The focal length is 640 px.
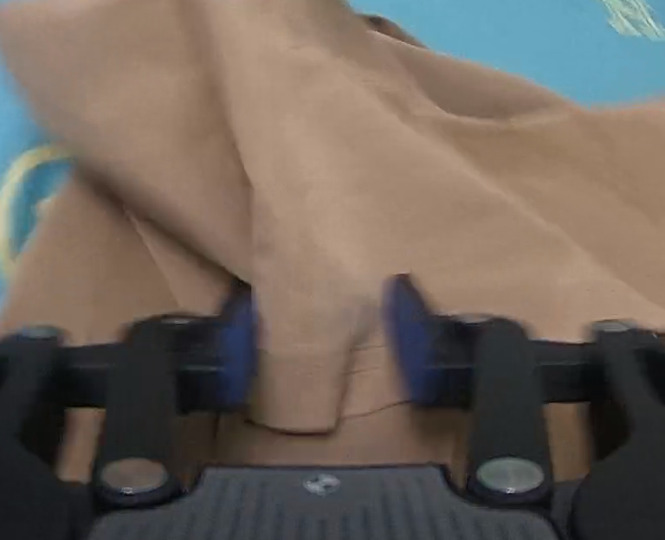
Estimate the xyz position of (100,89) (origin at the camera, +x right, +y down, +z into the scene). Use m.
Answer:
(-0.058, -0.043, 0.147)

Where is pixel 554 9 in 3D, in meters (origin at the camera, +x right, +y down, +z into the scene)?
(0.126, -0.142, 0.323)

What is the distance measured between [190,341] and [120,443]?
3.0 cm

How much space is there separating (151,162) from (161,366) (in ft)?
0.244

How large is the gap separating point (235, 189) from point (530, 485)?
10.6cm

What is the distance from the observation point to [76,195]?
157 millimetres

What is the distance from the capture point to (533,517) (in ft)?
0.185

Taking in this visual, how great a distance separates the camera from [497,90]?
0.194 metres

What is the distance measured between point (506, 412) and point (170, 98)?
0.373ft

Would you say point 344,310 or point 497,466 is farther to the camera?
point 344,310

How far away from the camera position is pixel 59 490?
0.187ft

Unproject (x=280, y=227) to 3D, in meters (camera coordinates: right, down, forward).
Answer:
(-0.012, -0.009, 0.142)

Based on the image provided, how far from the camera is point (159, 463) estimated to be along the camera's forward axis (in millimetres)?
64

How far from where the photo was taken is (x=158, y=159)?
14.5cm

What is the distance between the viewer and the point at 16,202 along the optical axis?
192 millimetres

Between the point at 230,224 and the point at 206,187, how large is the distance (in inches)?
0.41

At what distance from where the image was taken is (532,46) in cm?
29.7

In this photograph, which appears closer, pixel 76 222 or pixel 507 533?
pixel 507 533

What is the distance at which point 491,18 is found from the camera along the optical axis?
31.0 cm

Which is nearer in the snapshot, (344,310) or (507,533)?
(507,533)

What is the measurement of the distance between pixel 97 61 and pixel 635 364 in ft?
0.454
